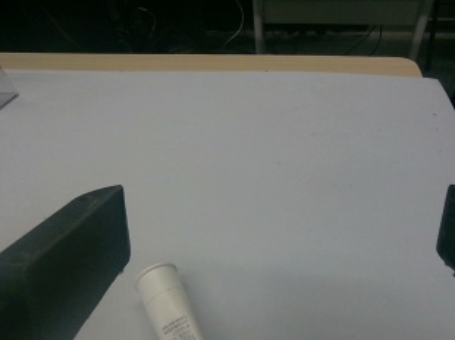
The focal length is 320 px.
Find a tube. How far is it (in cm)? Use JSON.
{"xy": [168, 308], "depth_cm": 17.1}
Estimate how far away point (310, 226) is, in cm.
23.1
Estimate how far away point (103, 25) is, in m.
1.374
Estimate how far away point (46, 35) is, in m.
1.206
